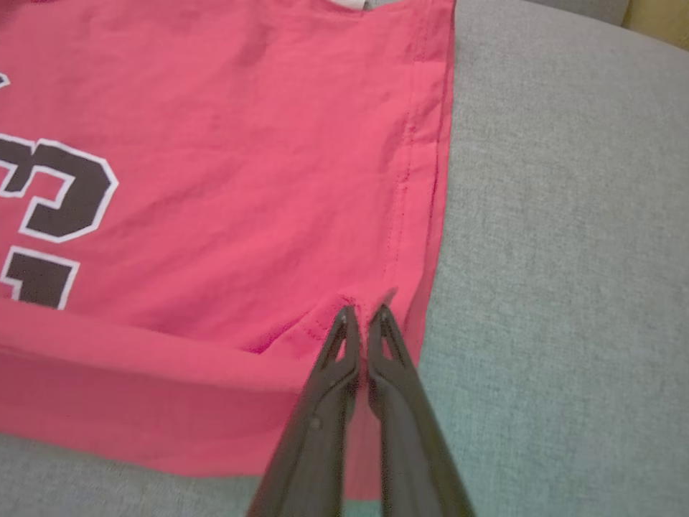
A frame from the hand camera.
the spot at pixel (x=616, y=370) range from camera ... 14.8 centimeters
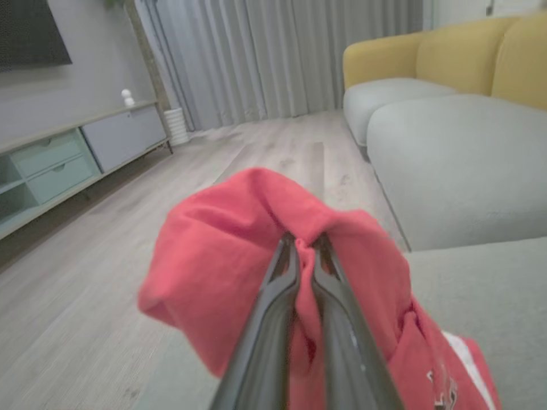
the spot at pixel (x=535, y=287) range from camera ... 25.3 centimeters
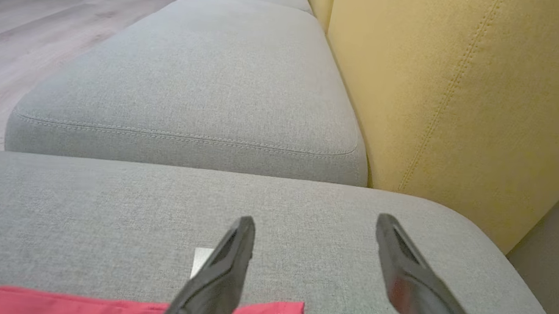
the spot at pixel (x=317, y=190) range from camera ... 33.6 centimeters
